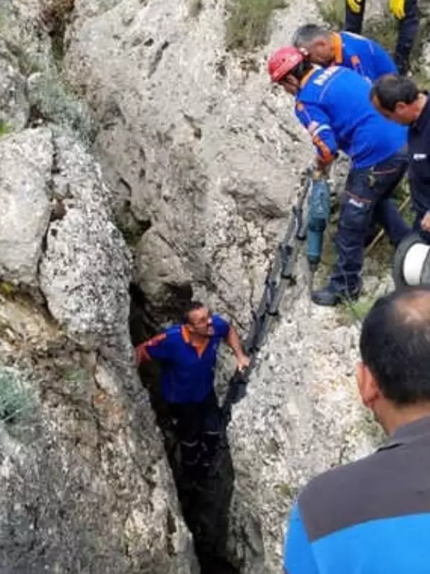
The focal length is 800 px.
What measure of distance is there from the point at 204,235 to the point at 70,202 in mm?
2595

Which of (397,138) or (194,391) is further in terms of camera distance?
(194,391)

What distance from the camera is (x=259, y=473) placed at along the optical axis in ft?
26.5

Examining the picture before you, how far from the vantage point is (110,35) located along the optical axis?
1208cm

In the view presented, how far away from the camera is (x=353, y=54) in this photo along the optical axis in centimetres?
846

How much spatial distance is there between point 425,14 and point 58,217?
18.3 ft

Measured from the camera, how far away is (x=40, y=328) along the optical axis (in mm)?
7431

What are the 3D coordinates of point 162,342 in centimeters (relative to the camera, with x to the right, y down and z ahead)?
(-60, 63, 915)

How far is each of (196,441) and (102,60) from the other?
19.3 feet

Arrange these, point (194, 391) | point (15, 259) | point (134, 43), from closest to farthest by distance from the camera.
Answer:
1. point (15, 259)
2. point (194, 391)
3. point (134, 43)

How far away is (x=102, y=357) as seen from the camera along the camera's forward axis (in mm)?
7832

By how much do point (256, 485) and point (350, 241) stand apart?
2.64 meters

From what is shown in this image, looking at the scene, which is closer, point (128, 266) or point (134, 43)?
point (128, 266)

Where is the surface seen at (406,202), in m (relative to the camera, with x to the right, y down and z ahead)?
(2.10, -0.93, 8.73)

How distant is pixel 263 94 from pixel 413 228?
358 cm

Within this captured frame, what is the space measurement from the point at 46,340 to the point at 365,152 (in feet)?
11.4

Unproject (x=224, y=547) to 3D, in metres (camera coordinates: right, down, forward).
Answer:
(0.11, 3.10, 9.56)

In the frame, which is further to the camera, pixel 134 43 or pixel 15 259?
pixel 134 43

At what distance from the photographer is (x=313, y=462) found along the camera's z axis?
7.64 meters

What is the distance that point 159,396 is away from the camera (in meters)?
9.94

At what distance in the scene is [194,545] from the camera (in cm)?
914

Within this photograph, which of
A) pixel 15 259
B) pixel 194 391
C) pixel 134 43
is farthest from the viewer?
pixel 134 43

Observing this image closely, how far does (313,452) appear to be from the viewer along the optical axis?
301 inches
